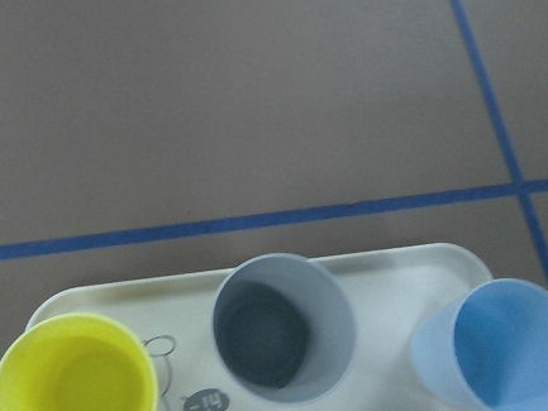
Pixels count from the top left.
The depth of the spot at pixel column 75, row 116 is 16.0 inches.
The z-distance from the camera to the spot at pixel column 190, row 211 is 15.8 inches.
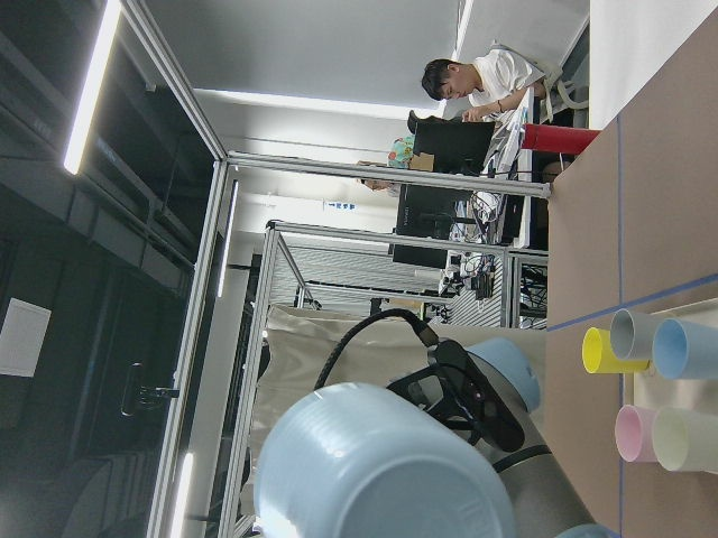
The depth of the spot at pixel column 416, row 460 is 8.8 inches.
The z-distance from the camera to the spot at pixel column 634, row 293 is 36.2 inches.
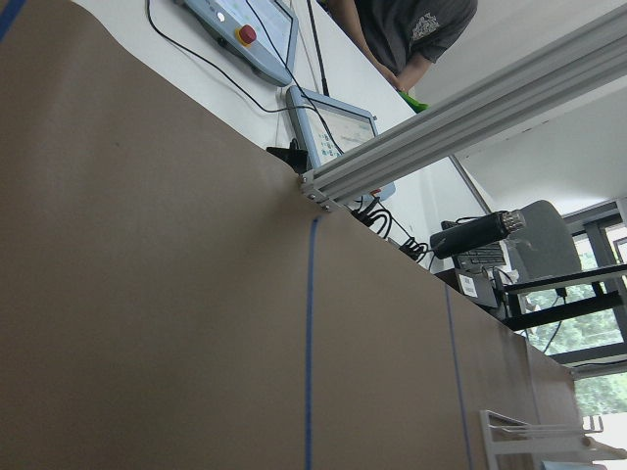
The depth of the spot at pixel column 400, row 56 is 65.2 inches.
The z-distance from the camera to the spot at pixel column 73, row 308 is 14.0 inches.
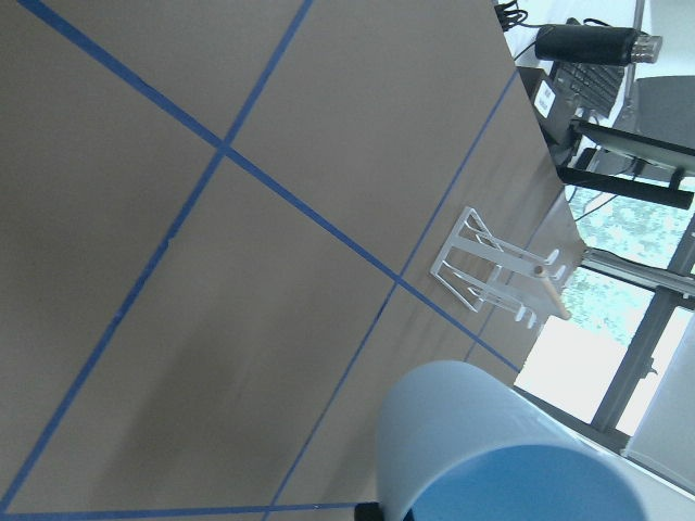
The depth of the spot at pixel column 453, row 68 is 27.9 inches.
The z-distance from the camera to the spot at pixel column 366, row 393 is 33.3 inches.
